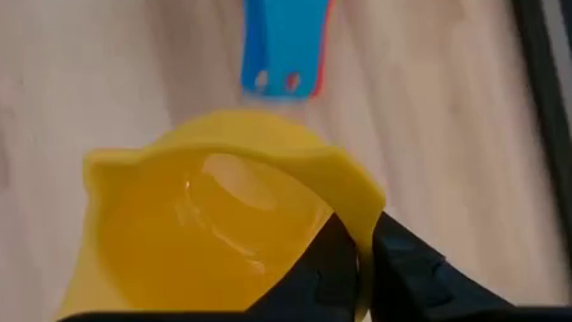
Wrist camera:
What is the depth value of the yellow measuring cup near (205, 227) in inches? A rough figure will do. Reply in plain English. It's roughly 5 inches from the lens.
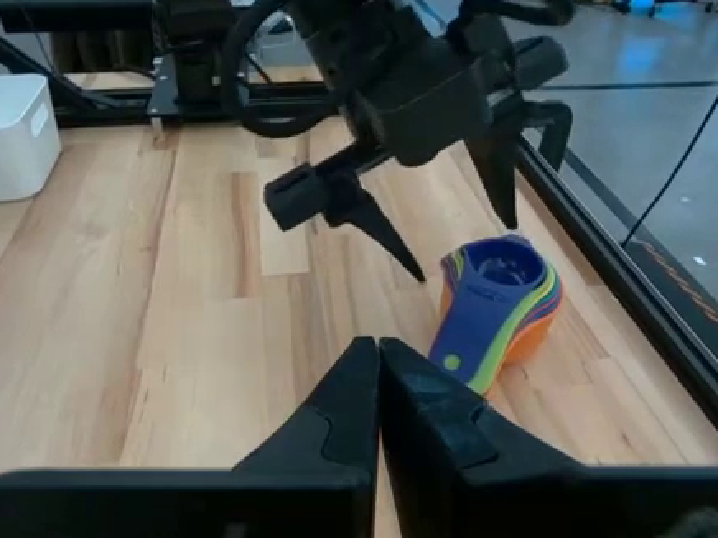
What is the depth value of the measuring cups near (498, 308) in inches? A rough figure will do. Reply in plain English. It's roughly 13 inches from the lens.
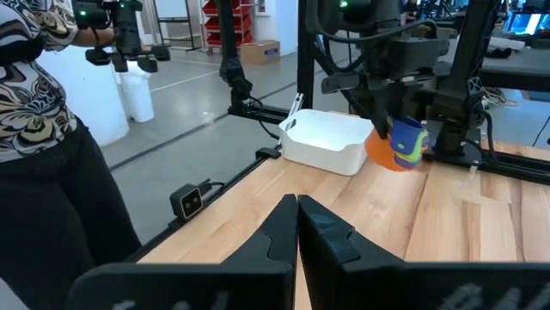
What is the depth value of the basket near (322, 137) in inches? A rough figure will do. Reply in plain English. It's roughly 27 inches from the lens.
